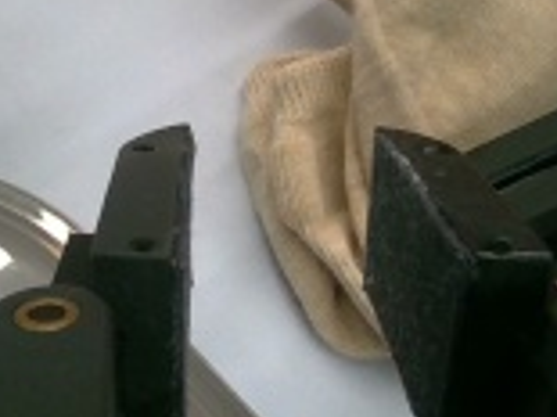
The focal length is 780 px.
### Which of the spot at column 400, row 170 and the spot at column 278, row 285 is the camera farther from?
the spot at column 278, row 285

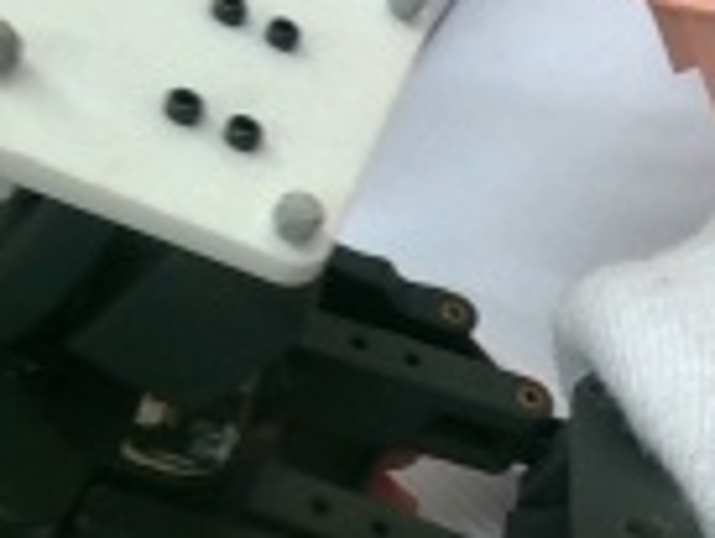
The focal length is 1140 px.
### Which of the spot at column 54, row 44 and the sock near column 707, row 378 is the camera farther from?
the spot at column 54, row 44

